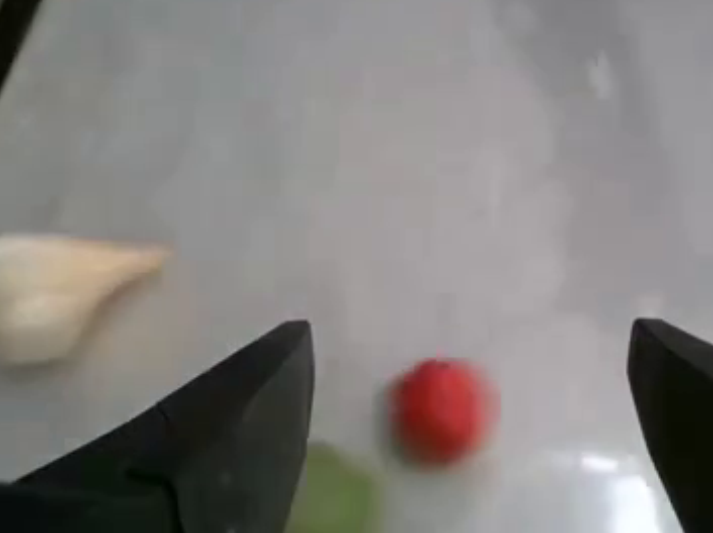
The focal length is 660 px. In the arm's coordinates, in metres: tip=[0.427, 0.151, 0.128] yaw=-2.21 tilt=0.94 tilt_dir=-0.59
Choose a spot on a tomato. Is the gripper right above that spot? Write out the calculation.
Tomato: pixel (443, 406)
Spot straight below the gripper: (464, 507)
Error right in the picture ≈ -0.006 m
Error up in the picture ≈ 0.024 m
Picture right, in the arm's axes = (cos(yaw), sin(yaw)) = (cos(-2.21), sin(-2.21)) = (-0.597, -0.803)
Picture up, in the arm's axes = (-sin(yaw), cos(yaw)) = (0.803, -0.597)
Move = error right × picture right + error up × picture up = -0.006 × (-0.597, -0.803) + 0.024 × (0.803, -0.597) = (0.023, -0.010) m
New position = tip + move = (0.427, 0.151) + (0.023, -0.010) = (0.450, 0.141) m
Distance to move = √(0.023² + (-0.010)²) = 0.025 m
Lined up (within 0.02 m)? 0.025 ≥ 0.02, so no
